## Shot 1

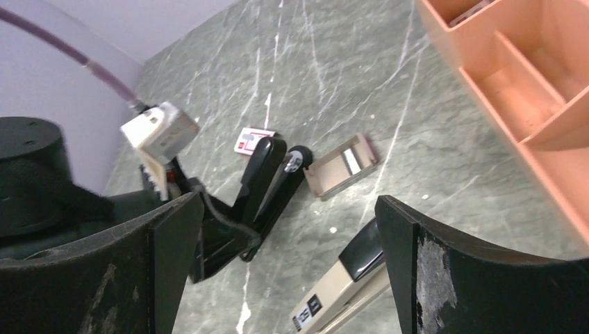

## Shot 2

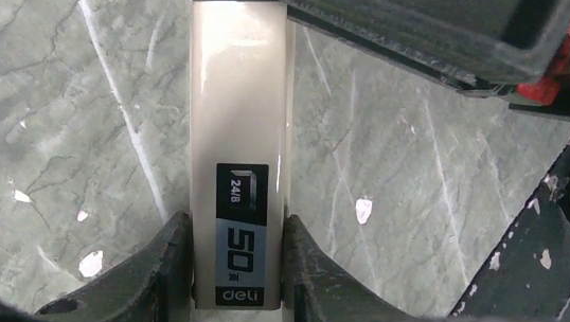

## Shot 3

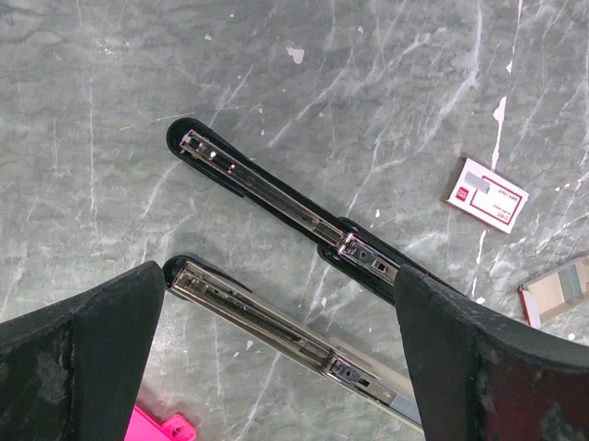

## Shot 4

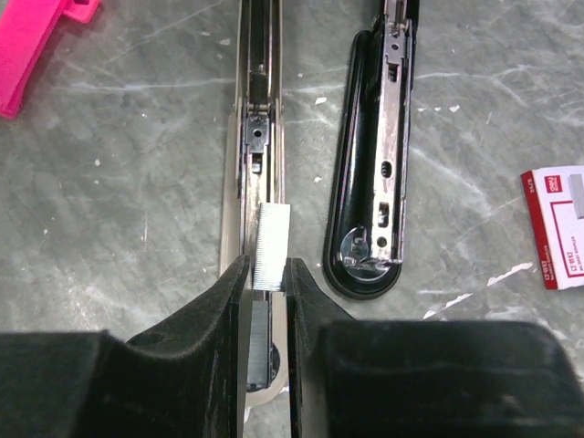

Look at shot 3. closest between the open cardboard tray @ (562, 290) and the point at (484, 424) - The point at (484, 424)
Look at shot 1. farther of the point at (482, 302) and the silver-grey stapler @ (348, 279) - The silver-grey stapler @ (348, 279)
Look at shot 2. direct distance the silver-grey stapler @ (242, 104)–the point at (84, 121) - 2.2 inches
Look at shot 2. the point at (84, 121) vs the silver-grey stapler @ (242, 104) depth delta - 0.8 inches
